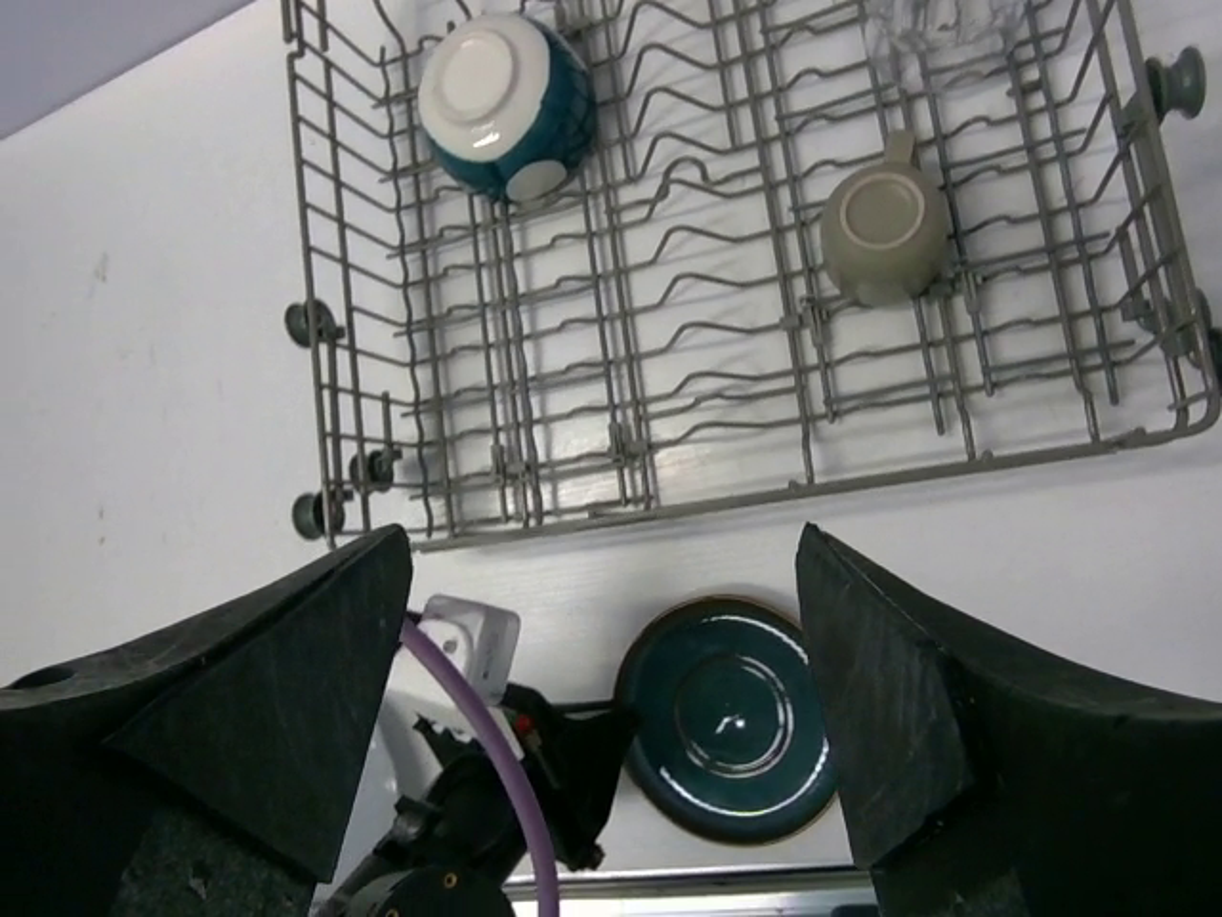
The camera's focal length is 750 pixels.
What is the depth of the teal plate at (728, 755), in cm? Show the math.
True span ≈ 13.8 cm
Opposite edges: (699, 601), (744, 843)
Apparent span = √((744 - 699)² + (843 - 601)²) = 246 px
Distance from the camera = focal length × true span / apparent span = 750 × 13.8 / 246 = 42.1 cm
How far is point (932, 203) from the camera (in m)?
0.364
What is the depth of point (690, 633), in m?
0.440
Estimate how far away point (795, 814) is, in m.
0.415
